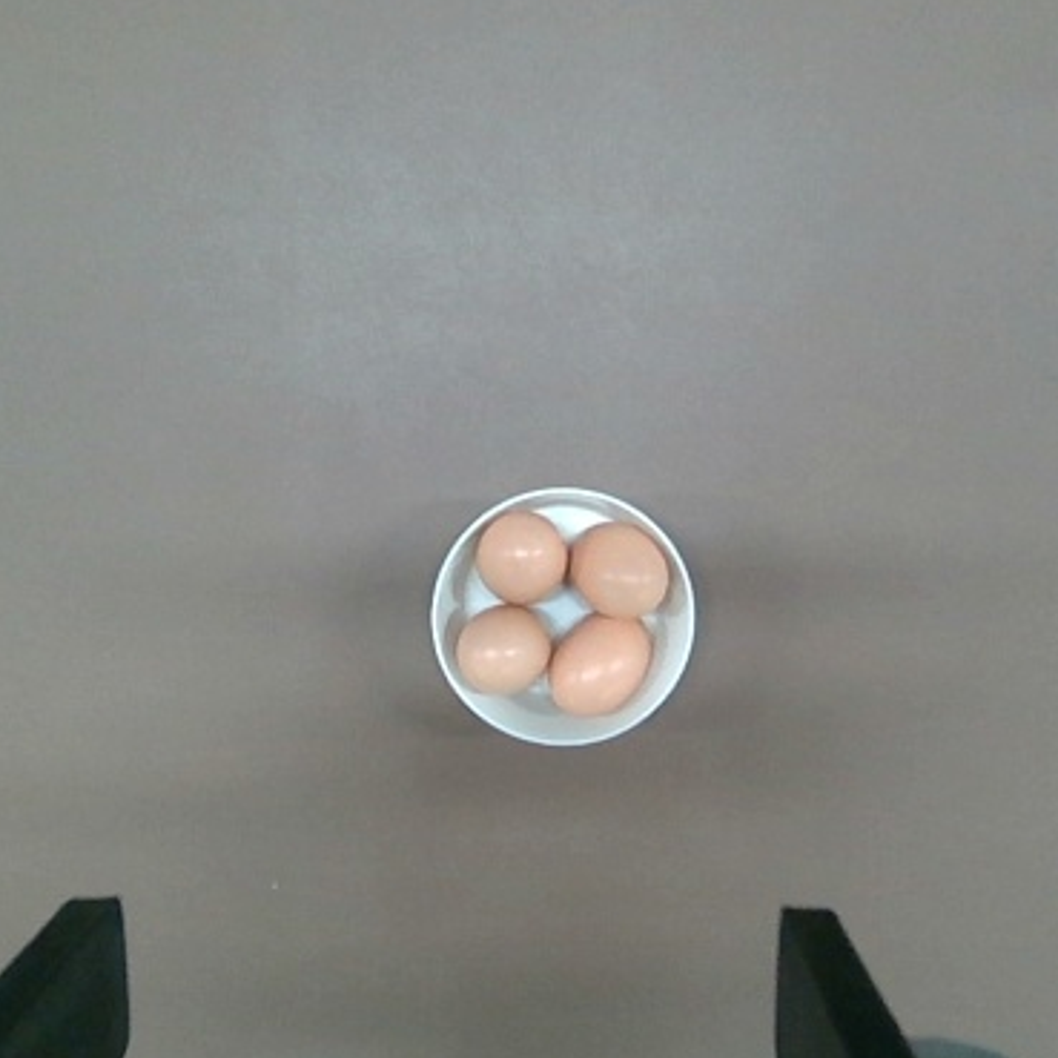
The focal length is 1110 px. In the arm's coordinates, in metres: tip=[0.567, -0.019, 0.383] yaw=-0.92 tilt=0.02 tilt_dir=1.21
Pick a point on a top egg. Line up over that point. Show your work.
Top egg: at (517, 549)
Going straight down, the gripper lands at: (510, 584)
Error right in the image ~ 0.003 m
Error up in the image ~ 0.015 m
Image right, in the arm's axes = (cos(yaw), sin(yaw)) = (cos(-0.92), sin(-0.92)) = (0.606, -0.796)
Image up, in the arm's axes = (-sin(yaw), cos(yaw)) = (0.796, 0.606)
Move = error right * image right + error up * image up = 0.003 * (0.606, -0.796) + 0.015 * (0.796, 0.606) = (0.014, 0.007) m
Target = tip + move = (0.567, -0.019) + (0.014, 0.007) = (0.581, -0.012) m
Length of the move = sqrt(0.014**2 + 0.007**2) = 0.016 m
Lined up before the move (within 0.02 m)? 0.016 < 0.02, so yes
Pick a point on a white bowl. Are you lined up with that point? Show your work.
White bowl: at (574, 508)
Going straight down, the gripper lands at: (510, 584)
Error right in the image ~ 0.030 m
Error up in the image ~ 0.030 m
Image right, in the arm's axes = (cos(yaw), sin(yaw)) = (cos(-0.92), sin(-0.92)) = (0.606, -0.796)
Image up, in the arm's axes = (-sin(yaw), cos(yaw)) = (0.796, 0.606)
Move = error right * image right + error up * image up = 0.030 * (0.606, -0.796) + 0.030 * (0.796, 0.606) = (0.042, -0.006) m
Target = tip + move = (0.567, -0.019) + (0.042, -0.006) = (0.609, -0.025) m
Length of the move = sqrt(0.042**2 + (-0.006)**2) = 0.042 m
Lined up (within 0.02 m)? 0.042 >= 0.02, so no
